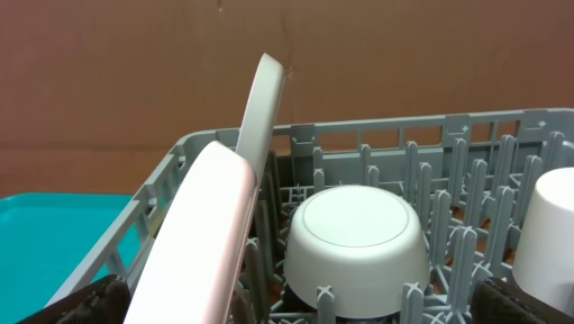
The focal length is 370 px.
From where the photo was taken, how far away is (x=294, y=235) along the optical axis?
27.4cm

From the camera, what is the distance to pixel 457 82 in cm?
54.9

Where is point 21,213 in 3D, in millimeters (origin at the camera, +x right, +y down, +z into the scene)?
(-373, 72, 523)

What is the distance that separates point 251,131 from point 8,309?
11.98 inches

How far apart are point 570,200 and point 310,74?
0.421 metres

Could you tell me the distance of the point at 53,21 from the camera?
645mm

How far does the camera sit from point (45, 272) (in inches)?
15.67

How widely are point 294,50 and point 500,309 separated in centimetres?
53.9

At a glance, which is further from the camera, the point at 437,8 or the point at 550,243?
the point at 437,8

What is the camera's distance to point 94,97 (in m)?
0.696

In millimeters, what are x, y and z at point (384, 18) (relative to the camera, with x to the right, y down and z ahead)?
(145, -212, 531)

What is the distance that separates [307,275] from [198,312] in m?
0.171

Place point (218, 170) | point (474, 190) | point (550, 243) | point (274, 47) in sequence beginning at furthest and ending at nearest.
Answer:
point (274, 47) > point (474, 190) > point (550, 243) > point (218, 170)

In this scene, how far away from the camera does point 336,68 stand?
57.5 cm

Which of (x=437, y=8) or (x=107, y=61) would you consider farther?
(x=107, y=61)

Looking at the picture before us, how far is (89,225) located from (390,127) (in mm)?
402

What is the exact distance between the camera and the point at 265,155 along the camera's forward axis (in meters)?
0.269

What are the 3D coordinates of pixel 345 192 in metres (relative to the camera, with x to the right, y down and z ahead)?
(0.049, 0.026, 0.305)

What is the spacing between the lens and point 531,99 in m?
0.539

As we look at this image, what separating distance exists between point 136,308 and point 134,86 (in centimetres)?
64.0

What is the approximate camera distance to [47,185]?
0.607 meters

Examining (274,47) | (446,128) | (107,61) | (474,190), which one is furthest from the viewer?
(107,61)

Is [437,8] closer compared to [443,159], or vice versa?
[443,159]
